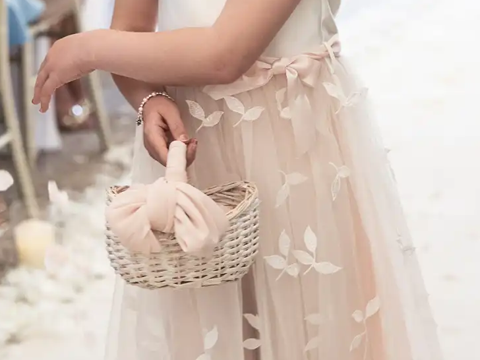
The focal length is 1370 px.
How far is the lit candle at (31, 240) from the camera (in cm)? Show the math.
Opposite edges: (35, 218), (35, 268)
True size ≈ 10.5 cm
Size in pixels = 268 − 218 = 50 px
Depth = focal length × true size / size in pixels = 1370 × 10.5 / 50 = 287.7 cm
